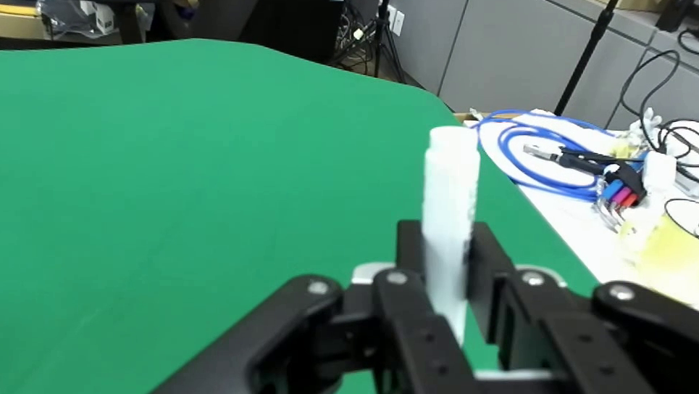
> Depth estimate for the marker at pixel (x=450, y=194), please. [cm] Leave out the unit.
15.1
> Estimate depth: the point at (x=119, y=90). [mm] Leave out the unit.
700
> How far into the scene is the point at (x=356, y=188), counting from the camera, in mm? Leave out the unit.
624
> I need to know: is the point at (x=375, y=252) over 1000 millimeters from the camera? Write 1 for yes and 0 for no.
0
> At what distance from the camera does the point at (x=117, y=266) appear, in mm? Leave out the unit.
445
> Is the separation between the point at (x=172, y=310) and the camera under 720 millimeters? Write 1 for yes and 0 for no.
1
